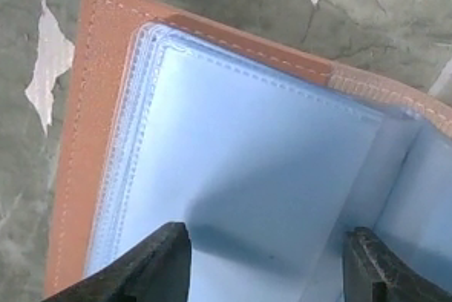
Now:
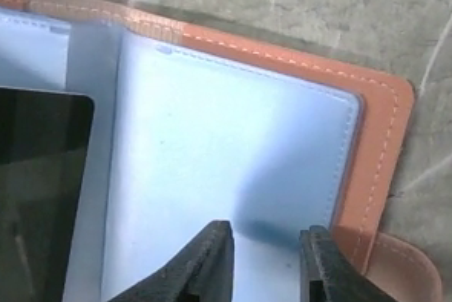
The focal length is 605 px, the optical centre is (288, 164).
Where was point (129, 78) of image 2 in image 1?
[417, 173]
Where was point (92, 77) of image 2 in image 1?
[380, 166]
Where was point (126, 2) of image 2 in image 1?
[428, 89]
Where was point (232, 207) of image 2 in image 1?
out of view
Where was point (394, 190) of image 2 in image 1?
out of view
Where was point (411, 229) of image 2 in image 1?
out of view
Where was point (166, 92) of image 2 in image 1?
out of view
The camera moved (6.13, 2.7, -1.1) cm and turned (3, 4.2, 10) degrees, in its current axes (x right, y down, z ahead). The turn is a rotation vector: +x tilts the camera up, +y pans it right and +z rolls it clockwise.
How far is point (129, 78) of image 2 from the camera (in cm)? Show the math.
In image 1: (417, 173)
Lens distortion: small
With the camera's turn undone = (417, 173) rotated by (-3, -4.2, -10) degrees = (374, 186)
Parallax in x = 374 - 129 = 245 px
Pixels from centre = 374 - 288 = 86 px
Depth = (focal length * move right - pixels from centre * move ahead) / parallax = (605 * 6.13 - 86 * (-1.1)) / 245 = (3708.65 - (-94.6)) / 245 = 3803.25 / 245 = 15.5 cm
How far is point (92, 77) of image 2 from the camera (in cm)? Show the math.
In image 1: (380, 166)
Lens distortion: small
With the camera's turn undone = (380, 166) rotated by (-3, -4.2, -10) degrees = (337, 185)
Parallax in x = 337 - 92 = 245 px
Pixels from centre = 337 - 288 = 49 px
Depth = (focal length * move right - pixels from centre * move ahead) / parallax = (605 * 6.13 - 49 * (-1.1)) / 245 = (3708.65 - (-53.9)) / 245 = 3762.55 / 245 = 15.4 cm
